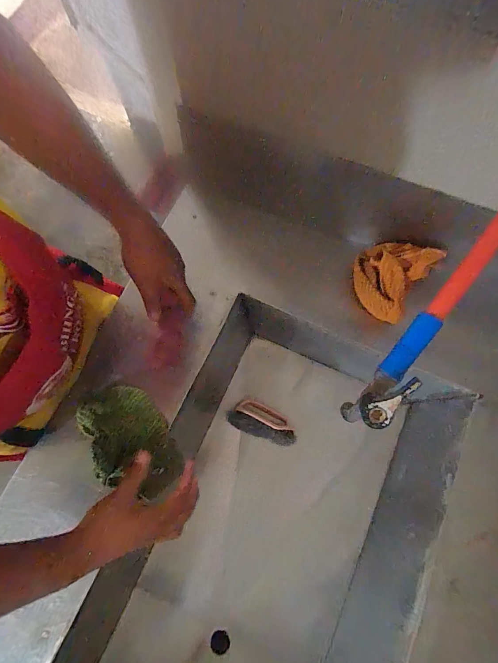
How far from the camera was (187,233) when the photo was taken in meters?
0.65

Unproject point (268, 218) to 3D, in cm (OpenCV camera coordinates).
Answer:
(3.9, -22.5, 60.2)

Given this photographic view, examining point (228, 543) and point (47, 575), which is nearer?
point (47, 575)

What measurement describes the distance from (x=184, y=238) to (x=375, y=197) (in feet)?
1.27

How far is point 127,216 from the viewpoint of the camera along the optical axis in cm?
46.4

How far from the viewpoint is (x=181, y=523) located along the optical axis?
45.0 cm

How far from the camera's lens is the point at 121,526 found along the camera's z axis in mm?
431

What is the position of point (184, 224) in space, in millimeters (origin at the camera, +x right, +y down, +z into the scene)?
(-136, -227, 640)

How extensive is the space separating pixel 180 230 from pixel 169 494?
50.7cm

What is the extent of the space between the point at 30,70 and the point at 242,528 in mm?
885

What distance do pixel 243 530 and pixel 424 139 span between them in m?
0.83

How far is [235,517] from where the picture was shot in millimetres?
717

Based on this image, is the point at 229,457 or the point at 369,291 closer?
the point at 369,291

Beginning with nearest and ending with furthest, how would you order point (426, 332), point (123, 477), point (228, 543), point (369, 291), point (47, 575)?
point (426, 332), point (47, 575), point (123, 477), point (369, 291), point (228, 543)

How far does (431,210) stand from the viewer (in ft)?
1.58

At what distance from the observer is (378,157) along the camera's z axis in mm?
437

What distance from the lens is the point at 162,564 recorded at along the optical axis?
25.55 inches

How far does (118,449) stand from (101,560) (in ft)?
0.48

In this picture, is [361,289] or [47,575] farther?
[361,289]

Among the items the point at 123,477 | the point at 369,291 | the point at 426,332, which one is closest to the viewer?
the point at 426,332

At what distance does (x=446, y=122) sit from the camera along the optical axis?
36.2 centimetres

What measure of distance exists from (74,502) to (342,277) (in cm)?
62.1

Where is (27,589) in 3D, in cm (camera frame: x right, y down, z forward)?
(-26.6, 31.0, 35.9)
